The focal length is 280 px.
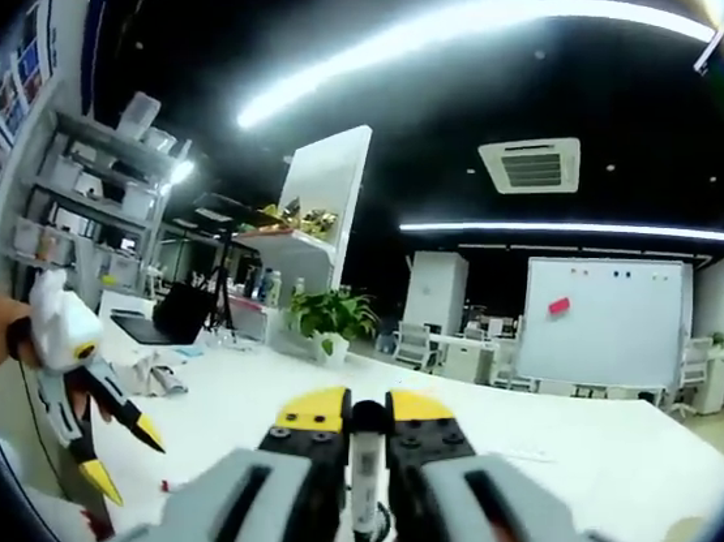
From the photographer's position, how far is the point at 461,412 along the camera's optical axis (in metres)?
0.661

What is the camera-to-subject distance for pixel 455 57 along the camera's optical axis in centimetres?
140.4

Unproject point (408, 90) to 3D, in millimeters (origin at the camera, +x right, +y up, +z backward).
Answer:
(371, 1457, -1850)

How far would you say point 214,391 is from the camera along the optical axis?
50.8cm

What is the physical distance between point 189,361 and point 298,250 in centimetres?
91.7

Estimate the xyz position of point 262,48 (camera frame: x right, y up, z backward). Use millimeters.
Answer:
(-840, 1805, -1590)

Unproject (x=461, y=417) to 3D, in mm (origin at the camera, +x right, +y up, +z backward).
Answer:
(257, -392, -619)

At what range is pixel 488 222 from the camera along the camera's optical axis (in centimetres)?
375.6

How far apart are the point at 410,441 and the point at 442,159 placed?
118.10 inches

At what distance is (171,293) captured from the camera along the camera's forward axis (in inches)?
37.46

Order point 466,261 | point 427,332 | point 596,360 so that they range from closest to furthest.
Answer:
point 596,360 < point 427,332 < point 466,261

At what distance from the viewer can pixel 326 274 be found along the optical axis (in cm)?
142.4

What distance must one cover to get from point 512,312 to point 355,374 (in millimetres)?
5202

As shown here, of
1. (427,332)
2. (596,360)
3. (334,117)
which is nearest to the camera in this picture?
(596,360)

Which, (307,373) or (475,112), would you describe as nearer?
(307,373)

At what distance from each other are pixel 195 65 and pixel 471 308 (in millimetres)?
6314

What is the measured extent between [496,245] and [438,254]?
4.355ft

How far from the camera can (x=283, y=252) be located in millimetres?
1563

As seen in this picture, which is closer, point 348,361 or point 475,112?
point 348,361

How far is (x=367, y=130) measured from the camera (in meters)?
1.555

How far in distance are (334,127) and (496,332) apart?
4.839 meters

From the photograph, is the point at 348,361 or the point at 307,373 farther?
the point at 348,361

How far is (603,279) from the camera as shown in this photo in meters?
0.907
